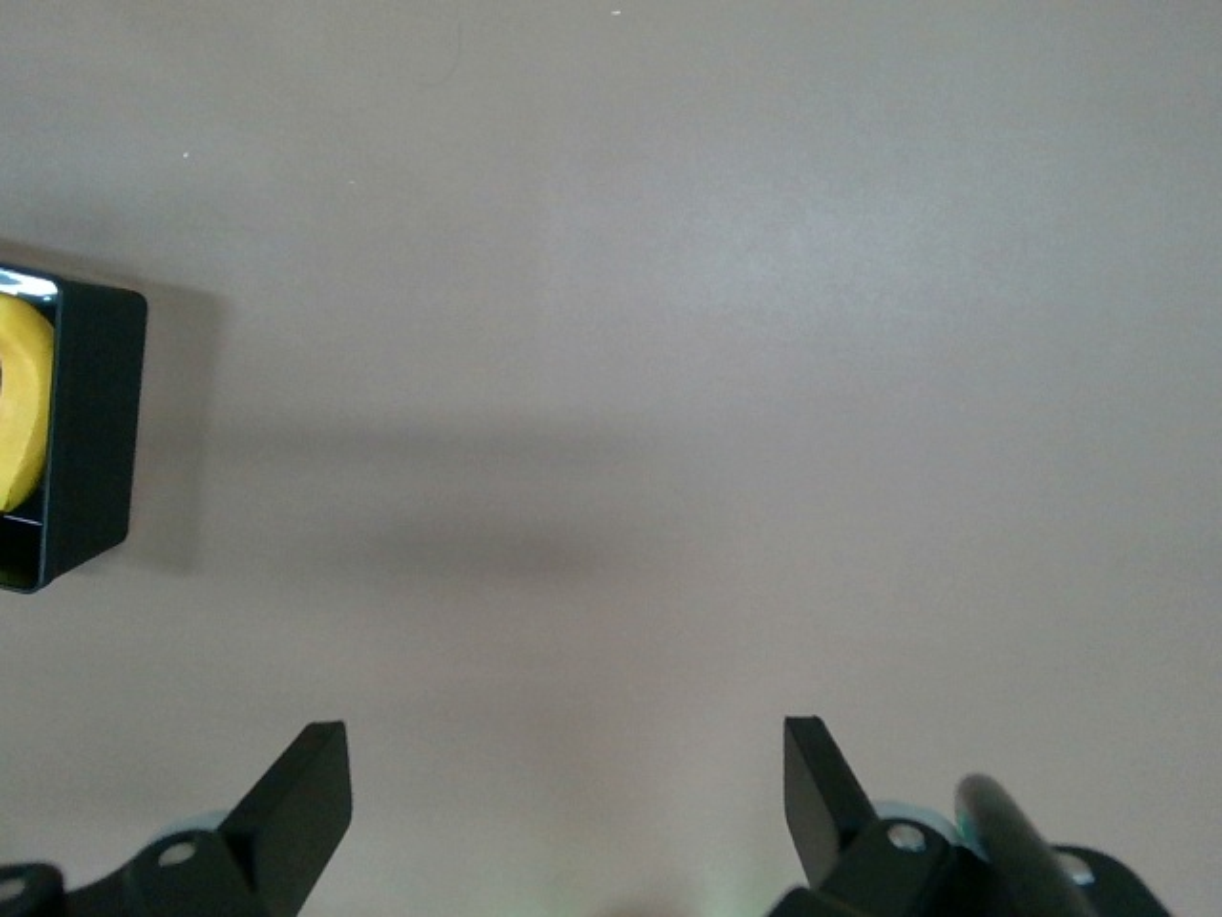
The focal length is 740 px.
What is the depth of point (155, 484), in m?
0.65
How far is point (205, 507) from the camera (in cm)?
64.7
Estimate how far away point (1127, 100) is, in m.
0.54
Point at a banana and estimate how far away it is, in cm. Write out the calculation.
Position in the image: (27, 335)
Opposite edges: (26, 304), (26, 499)
Size in pixels = 499 - 304 = 195 px
Physical size: about 14.6 cm
Distance from the camera = focal length * physical size / size in pixels = 740 * 14.6 / 195 = 55.4 cm
